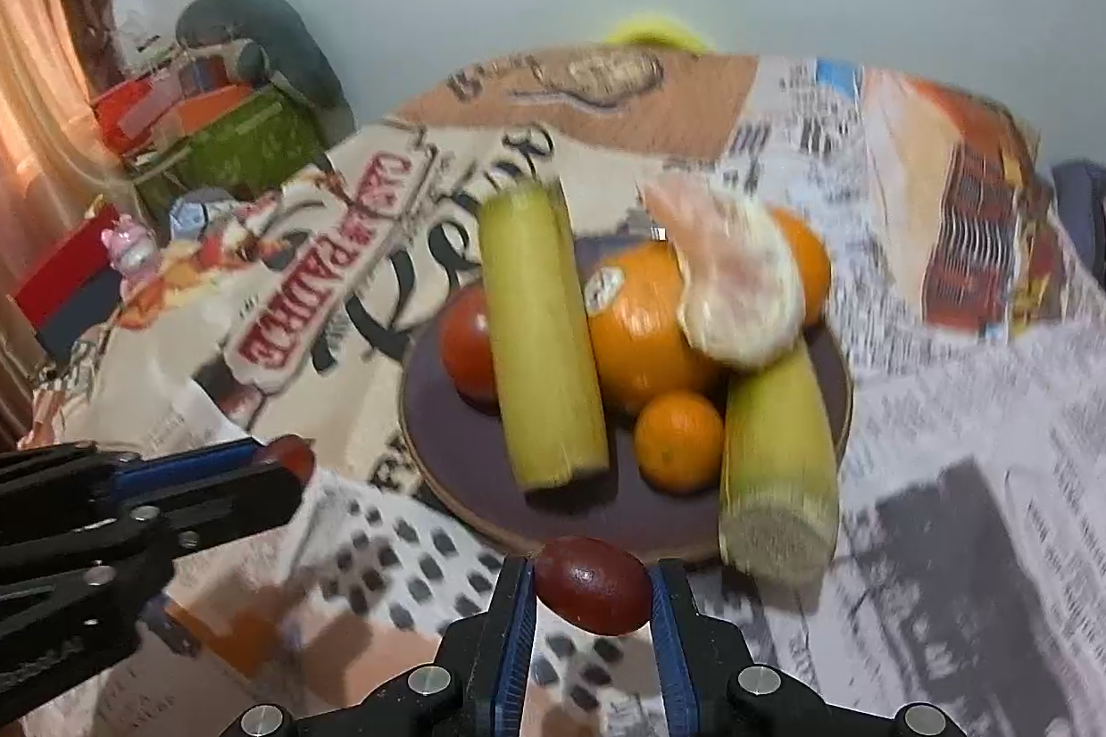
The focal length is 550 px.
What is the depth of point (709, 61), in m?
0.47
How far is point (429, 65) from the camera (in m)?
1.15
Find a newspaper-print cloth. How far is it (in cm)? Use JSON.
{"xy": [1036, 570], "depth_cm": 15.9}
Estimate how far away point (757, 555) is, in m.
0.15
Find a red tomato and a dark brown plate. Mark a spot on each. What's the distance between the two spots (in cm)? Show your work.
Red tomato: pixel (466, 352), depth ≈ 21.4 cm
Dark brown plate: pixel (456, 442), depth ≈ 21.8 cm
Difference across the image ≈ 3.6 cm
Depth difference = 21.8 - 21.4 = 0.4 cm
Straight-line distance = sqrt(difference across the image^2 + depth difference^2) = sqrt(3.6^2 + 0.4^2) = 3.6 cm
